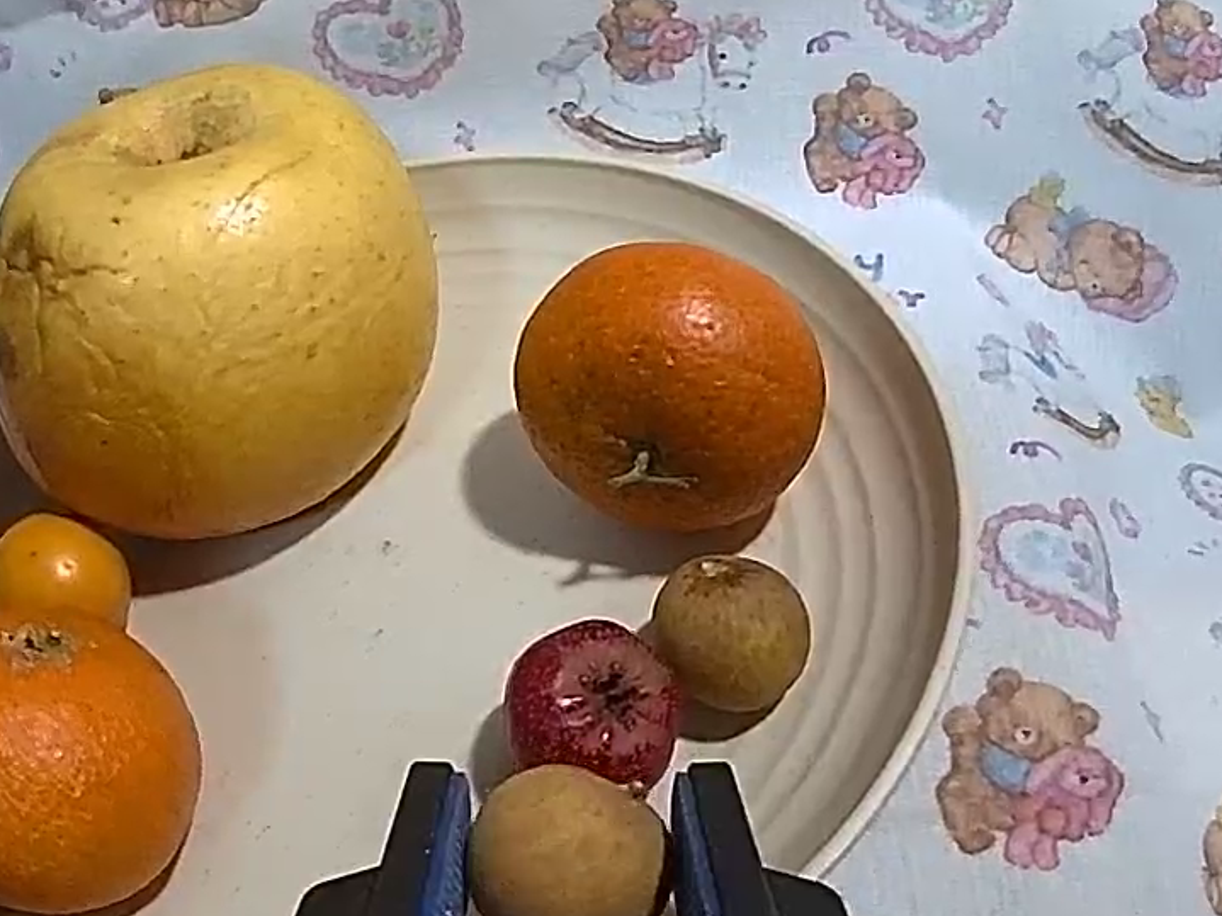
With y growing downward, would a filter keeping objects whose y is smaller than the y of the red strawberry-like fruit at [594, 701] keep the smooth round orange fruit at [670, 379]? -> yes
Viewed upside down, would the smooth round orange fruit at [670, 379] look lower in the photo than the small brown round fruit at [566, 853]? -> yes
